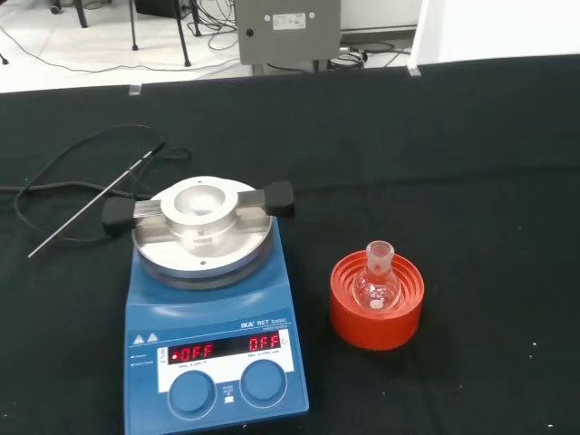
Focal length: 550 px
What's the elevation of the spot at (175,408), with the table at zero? about 3.6 cm
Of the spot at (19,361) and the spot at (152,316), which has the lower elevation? the spot at (19,361)
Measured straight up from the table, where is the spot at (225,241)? about 9.3 cm
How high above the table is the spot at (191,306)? about 5.9 cm
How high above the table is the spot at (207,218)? about 11.6 cm
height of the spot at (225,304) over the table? about 5.9 cm
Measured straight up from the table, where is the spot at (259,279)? about 6.0 cm
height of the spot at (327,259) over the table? about 0.0 cm
